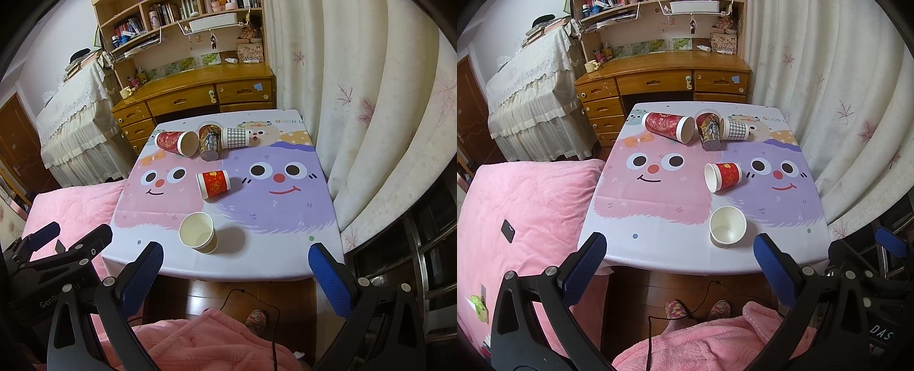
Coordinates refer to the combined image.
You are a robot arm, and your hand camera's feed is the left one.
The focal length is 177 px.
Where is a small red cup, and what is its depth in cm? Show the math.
Location: (213, 184)
Opposite edges: (199, 187), (229, 178)
Size in the image = sqrt((229 - 199)**2 + (187 - 178)**2) = 31 px
Physical size ~ 8.4 cm
Depth = focal length * physical size / size in the image = 177 * 8.4 / 31 = 48.0 cm
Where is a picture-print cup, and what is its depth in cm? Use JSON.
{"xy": [210, 140], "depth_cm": 56.3}
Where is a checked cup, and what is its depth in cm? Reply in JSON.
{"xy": [236, 137], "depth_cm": 57.8}
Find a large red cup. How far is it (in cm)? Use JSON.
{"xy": [177, 142], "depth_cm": 57.0}
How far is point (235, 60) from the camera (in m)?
1.261
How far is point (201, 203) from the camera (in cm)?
50.3
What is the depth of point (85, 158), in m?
1.345
